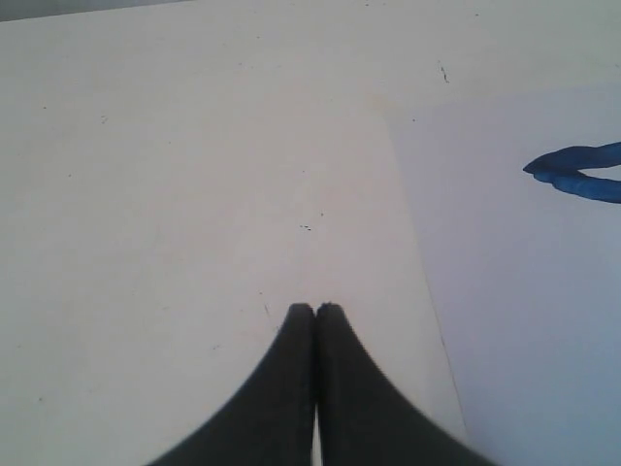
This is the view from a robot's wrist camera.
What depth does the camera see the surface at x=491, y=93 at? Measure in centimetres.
40.8 cm, roughly.

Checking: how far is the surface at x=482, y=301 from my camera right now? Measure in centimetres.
The camera is 26.3 cm from the surface at x=482, y=301.

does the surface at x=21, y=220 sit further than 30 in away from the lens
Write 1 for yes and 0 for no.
0

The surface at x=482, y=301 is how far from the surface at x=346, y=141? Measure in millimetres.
Roughly 172 mm.

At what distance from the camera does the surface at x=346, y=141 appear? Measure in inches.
Depth: 15.1 in.

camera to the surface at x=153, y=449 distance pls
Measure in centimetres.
Its depth is about 22.3 cm.

